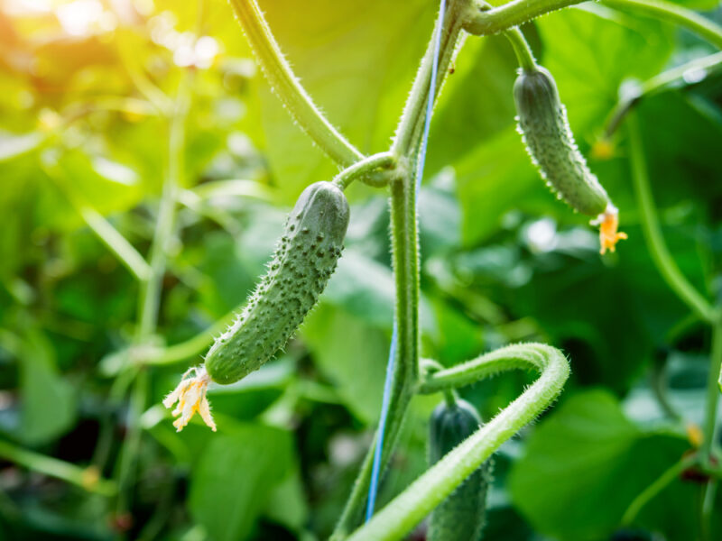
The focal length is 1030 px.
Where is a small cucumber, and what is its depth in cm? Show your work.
Location: (284, 285)
Opposite edges: (225, 382), (340, 191)
Apparent size = √((340 − 225)² + (382 − 191)²) = 223 px
Real size ≈ 8.3 cm
Depth = focal length × real size ÷ apparent size = 1030 × 8.3 ÷ 223 = 38.3 cm
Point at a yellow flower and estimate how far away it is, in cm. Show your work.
Location: (191, 398)
Opposite edges: (180, 431), (196, 367)
Apparent size = √((196 − 180)² + (431 − 367)²) = 66 px
Real size ≈ 2.5 cm
Depth = focal length × real size ÷ apparent size = 1030 × 2.5 ÷ 66 = 39.0 cm
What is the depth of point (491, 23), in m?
0.412
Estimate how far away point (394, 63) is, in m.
0.536
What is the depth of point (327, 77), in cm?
54.0
